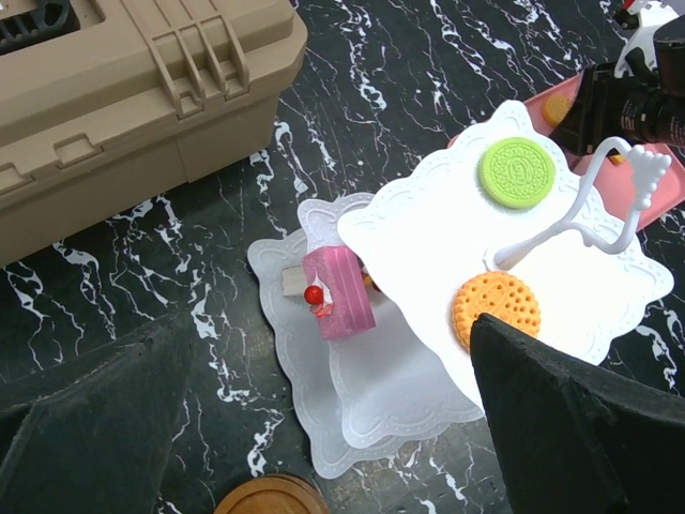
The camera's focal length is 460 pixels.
Operator: With x increasing toward the image's left edge, which of the pink pastry @ (335, 291) or the round green pastry @ (515, 165) has the larger x?
Robot: the pink pastry
Operator: Dragging a cursor across the photo from the right edge to the left edge, which would it pass first, the pink pastry @ (335, 291) or the yellow dotted biscuit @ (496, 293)?
Robot: the yellow dotted biscuit
Operator: Hit the round green pastry @ (515, 165) from its left side, as seen in the image: would it move toward the picture's middle?
Robot: no
Operator: If y grows downward from the top of the photo, does the yellow dotted biscuit have a smaller y than the round green pastry @ (515, 165)?
Robot: no
Operator: In the camera image, does the yellow dotted biscuit fail to be on the gripper's right?
Robot: no
